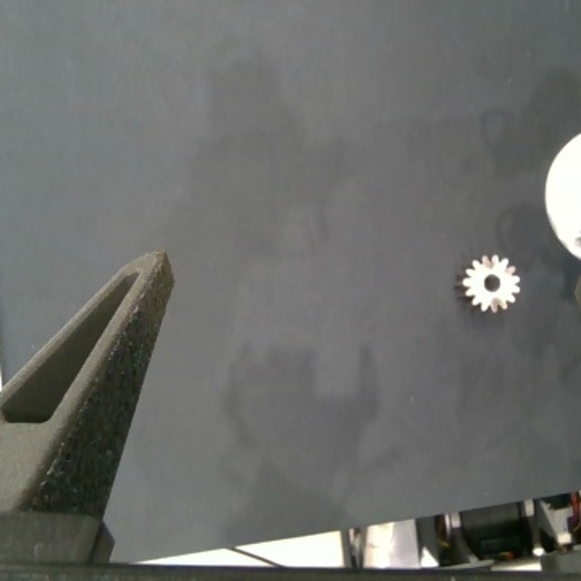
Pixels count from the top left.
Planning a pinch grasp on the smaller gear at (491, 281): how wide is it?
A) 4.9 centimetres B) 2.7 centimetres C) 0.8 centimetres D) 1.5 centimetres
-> A
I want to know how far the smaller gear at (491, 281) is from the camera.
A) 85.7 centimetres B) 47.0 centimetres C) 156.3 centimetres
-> B
